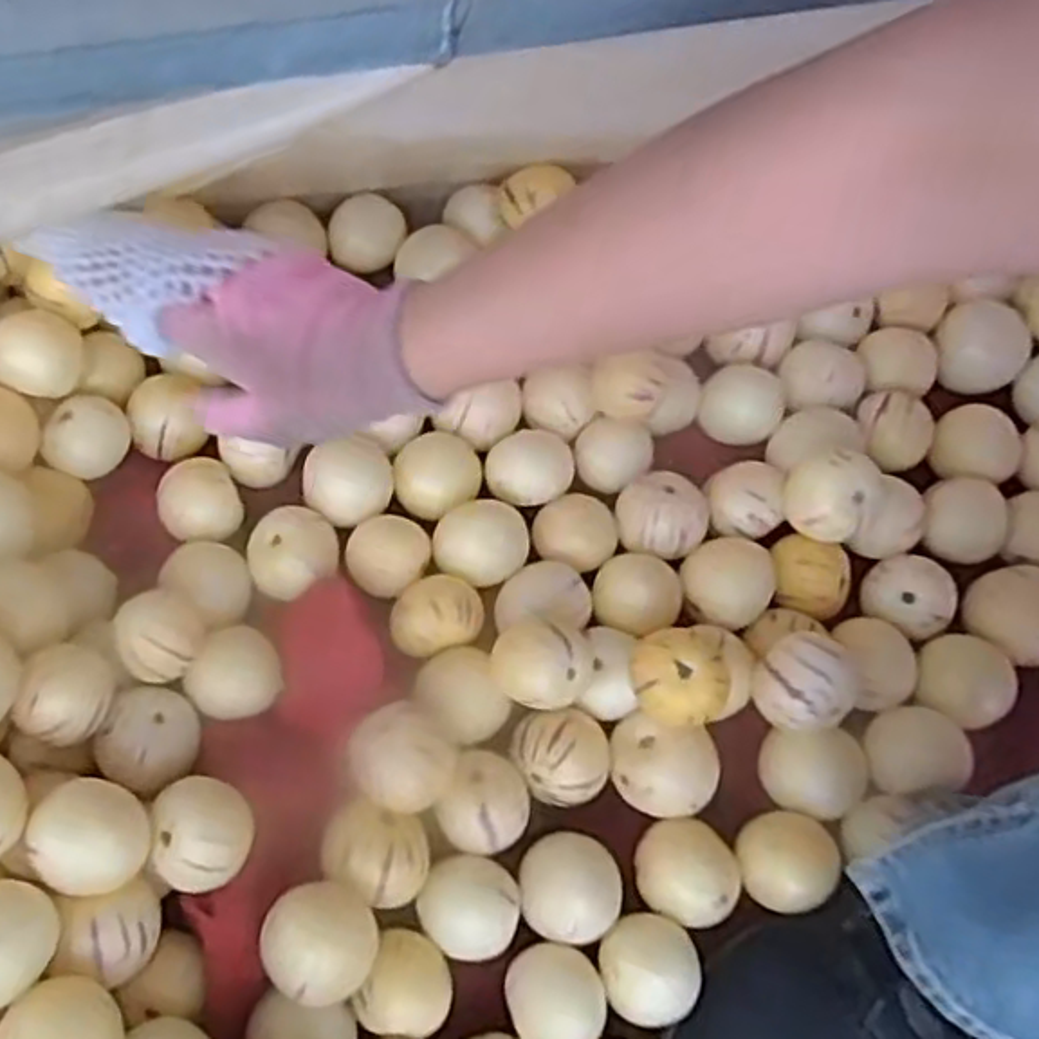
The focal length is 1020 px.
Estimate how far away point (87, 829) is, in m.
0.422
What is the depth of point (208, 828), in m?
0.442
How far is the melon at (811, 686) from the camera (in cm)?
51.3
